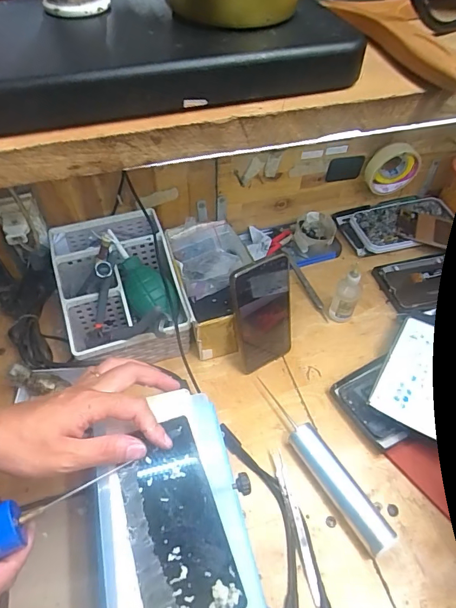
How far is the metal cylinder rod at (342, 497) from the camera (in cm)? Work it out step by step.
Opposite edges: (295, 427), (387, 550)
Physical size ≈ 16.9 cm
Apparent size = √((387 − 295)² + (550 − 427)²) = 154 px
Focal length ≈ 400 px
Distance = focal length × physical size ÷ apparent size = 400 × 16.9 ÷ 154 = 43.9 cm
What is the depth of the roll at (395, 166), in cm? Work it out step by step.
Opposite edges: (368, 188), (415, 150)
Physical size ≈ 10.1 cm
Apparent size = √((415 − 368)² + (188 − 150)²) = 60 px
Distance = focal length × physical size ÷ apparent size = 400 × 10.1 ÷ 60 = 67.3 cm
